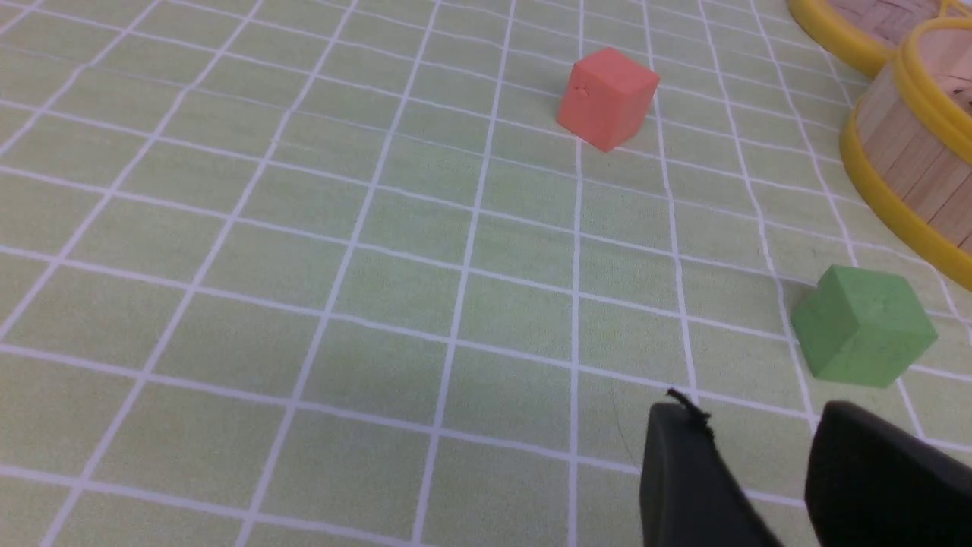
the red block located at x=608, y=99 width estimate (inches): 1.9
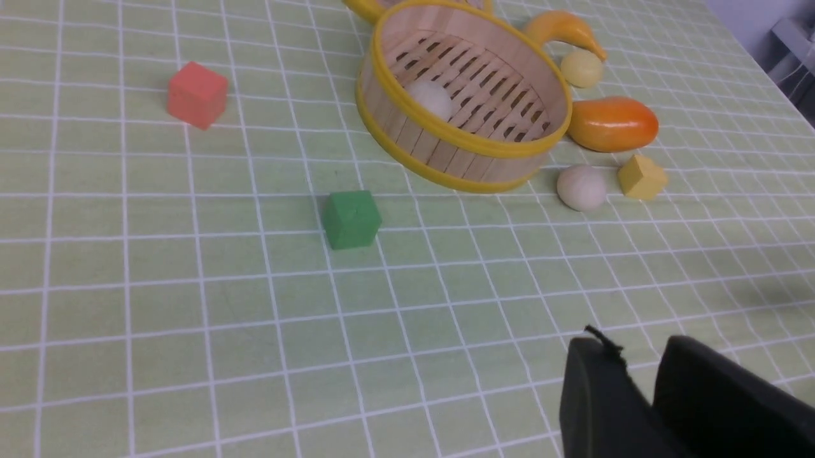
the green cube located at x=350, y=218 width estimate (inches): 2.0
